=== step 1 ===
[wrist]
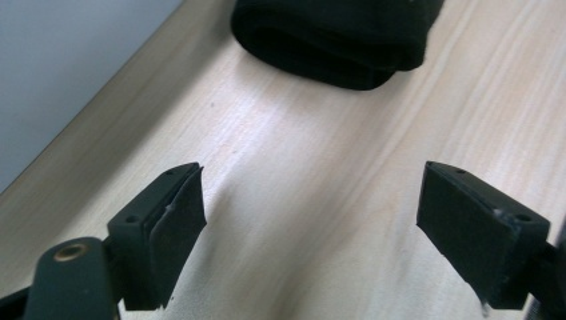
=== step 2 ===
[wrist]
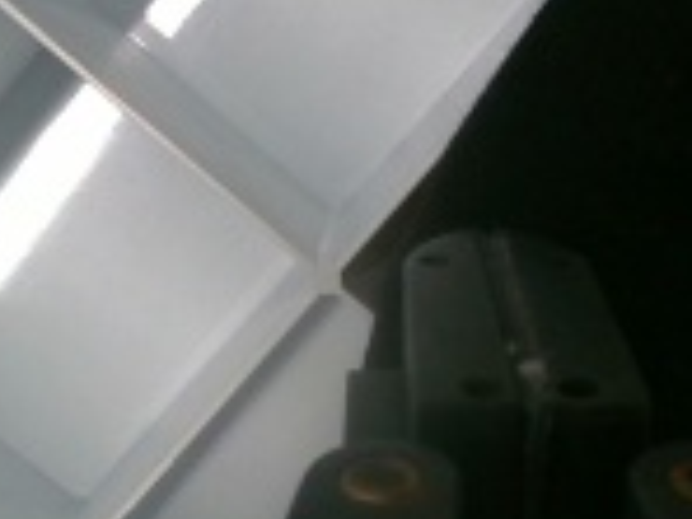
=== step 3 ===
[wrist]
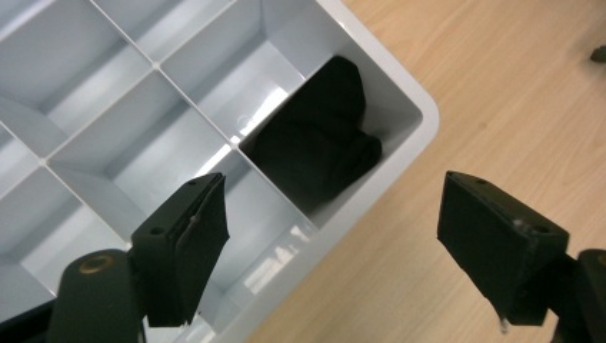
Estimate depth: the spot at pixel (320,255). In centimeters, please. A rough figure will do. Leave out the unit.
14
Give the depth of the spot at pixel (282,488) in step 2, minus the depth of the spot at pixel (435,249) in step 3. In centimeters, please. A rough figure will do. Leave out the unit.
-4
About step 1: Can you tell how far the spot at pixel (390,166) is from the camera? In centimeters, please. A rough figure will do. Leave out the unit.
13
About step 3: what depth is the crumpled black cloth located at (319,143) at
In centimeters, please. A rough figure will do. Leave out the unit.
17
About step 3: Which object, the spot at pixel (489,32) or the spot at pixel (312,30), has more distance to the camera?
spot at pixel (489,32)
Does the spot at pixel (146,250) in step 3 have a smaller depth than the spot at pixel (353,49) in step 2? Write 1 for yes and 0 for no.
1
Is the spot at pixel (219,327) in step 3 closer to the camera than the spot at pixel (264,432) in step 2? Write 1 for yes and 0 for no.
1
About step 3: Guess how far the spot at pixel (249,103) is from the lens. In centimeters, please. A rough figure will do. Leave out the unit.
22
